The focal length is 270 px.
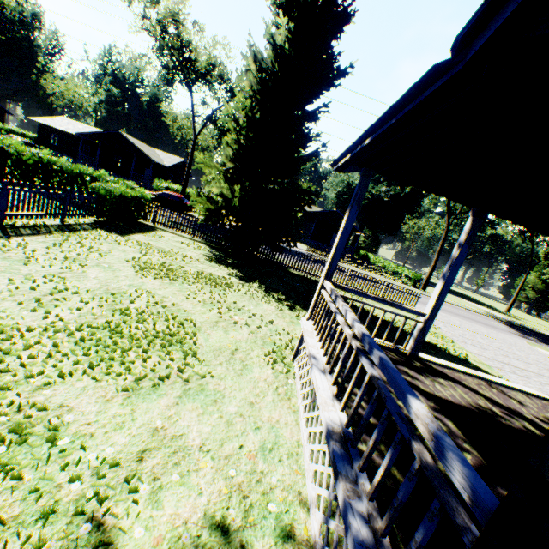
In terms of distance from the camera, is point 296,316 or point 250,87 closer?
point 296,316

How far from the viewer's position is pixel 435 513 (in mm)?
1625

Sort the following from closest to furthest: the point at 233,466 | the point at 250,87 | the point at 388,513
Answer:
1. the point at 388,513
2. the point at 233,466
3. the point at 250,87

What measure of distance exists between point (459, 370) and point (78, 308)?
27.7 ft

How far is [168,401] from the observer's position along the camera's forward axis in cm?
404

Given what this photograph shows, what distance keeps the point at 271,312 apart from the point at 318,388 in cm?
540

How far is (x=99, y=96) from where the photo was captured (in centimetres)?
7806

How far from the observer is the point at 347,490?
2.34 metres

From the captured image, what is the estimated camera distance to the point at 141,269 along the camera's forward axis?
28.7ft

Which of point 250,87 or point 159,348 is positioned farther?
point 250,87

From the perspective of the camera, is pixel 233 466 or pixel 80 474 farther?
pixel 233 466

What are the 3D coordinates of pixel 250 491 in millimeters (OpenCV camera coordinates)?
(-272, 2503, 3160)

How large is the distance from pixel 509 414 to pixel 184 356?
6135mm

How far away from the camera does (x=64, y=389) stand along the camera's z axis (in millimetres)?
3648

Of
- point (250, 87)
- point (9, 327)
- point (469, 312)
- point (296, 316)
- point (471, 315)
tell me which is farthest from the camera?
point (469, 312)

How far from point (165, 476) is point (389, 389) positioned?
345cm

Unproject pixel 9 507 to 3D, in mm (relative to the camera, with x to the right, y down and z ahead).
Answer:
(-2269, 1990, 2346)

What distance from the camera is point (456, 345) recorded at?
43.3 ft

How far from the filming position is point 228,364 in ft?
17.7

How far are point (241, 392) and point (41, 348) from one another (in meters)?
3.13

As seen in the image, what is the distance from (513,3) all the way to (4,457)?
5235 mm

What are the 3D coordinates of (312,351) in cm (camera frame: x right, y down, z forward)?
(66, 132, 472)

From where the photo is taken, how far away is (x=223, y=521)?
278 centimetres
